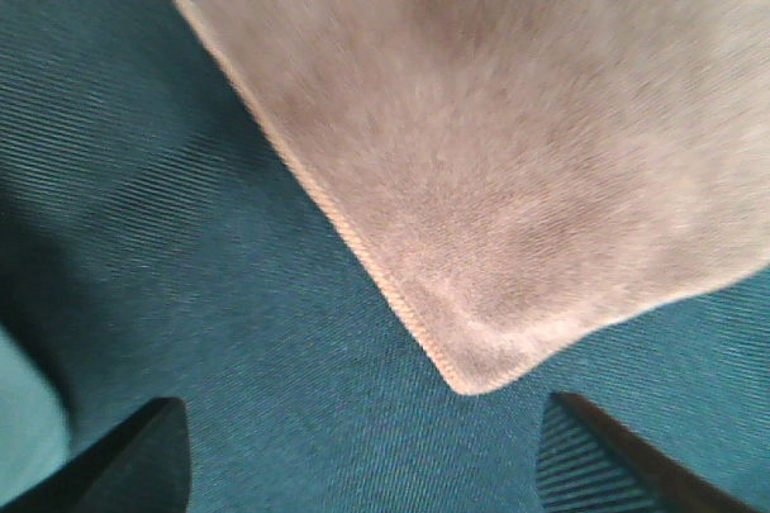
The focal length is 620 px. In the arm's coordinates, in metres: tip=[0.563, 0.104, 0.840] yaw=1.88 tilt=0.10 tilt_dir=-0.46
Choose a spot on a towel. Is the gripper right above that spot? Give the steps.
Towel: at (516, 190)
Going straight down, the gripper lands at: (379, 240)
Gap right in the image ≈ 0.044 m
Gap up in the image ≈ 0.020 m
Image right, in the arm's axes = (cos(yaw), sin(yaw)) = (cos(1.88), sin(1.88)) = (-0.304, 0.953)
Image up, in the arm's axes = (-sin(yaw), cos(yaw)) = (-0.953, -0.304)
Move = gap right × image right + gap up × image up = 0.044 × (-0.304, 0.953) + 0.020 × (-0.953, -0.304) = (-0.032, 0.036) m
Goal = tip + move = (0.563, 0.104) + (-0.032, 0.036) = (0.531, 0.140) m
Distance to move = √((-0.032)² + 0.036²) = 0.048 m
Lined up (within 0.02 m)? 0.048 ≥ 0.02, so no
